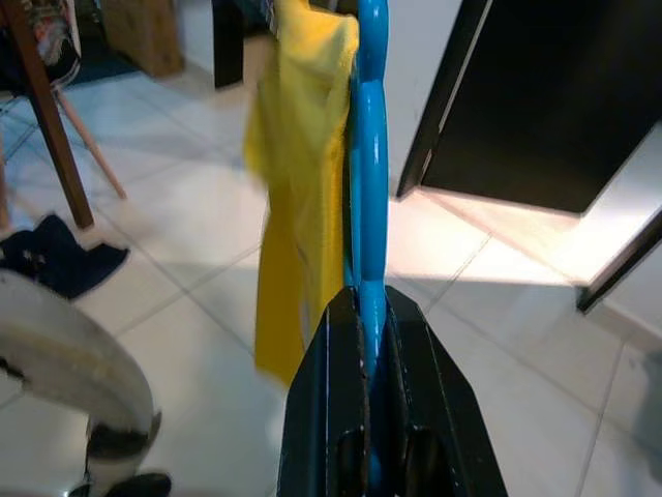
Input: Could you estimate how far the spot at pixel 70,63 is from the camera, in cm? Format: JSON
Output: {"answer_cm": 99.4}
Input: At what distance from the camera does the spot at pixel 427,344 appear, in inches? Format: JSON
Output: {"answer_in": 3.1}
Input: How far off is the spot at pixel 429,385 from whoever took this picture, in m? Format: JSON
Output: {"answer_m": 0.070}
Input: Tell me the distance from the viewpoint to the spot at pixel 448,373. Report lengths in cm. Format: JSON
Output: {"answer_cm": 7.4}
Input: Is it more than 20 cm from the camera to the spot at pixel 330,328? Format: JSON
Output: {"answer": false}
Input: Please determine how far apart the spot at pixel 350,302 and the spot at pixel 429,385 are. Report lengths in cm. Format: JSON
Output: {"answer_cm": 2.5}
